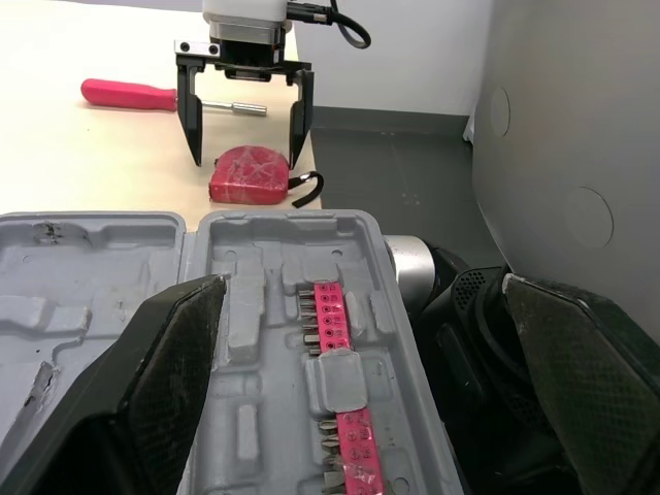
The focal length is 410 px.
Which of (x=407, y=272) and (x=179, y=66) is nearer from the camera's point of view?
(x=179, y=66)

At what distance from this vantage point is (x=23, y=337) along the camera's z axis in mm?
204

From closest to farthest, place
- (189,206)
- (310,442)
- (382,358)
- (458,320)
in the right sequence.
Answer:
(310,442)
(382,358)
(458,320)
(189,206)

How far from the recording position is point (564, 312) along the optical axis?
7.7 centimetres

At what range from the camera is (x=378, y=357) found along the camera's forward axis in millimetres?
222

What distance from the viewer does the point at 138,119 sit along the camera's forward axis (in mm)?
373

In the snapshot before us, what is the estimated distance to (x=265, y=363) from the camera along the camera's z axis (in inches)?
8.45

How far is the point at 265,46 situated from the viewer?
278 mm

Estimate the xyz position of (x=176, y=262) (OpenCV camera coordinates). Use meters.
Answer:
(-0.092, 0.007, 0.238)

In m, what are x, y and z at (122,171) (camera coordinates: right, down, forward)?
(-0.165, -0.062, 0.316)

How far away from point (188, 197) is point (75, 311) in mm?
119

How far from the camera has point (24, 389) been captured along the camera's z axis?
18.5cm

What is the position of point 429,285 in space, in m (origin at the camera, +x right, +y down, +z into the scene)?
(0.082, 0.029, 0.343)

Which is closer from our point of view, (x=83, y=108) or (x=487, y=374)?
(x=487, y=374)

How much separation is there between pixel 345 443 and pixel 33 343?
164mm

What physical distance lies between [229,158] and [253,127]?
0.265 ft

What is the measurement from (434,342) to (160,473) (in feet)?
0.765

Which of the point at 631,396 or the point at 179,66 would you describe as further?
the point at 179,66

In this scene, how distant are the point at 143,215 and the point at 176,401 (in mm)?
217

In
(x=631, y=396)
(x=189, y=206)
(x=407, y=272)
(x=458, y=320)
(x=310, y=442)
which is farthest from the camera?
(x=407, y=272)

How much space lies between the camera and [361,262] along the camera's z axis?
0.882ft

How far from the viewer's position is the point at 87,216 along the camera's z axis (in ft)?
0.832

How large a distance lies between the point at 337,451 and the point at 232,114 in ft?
1.059
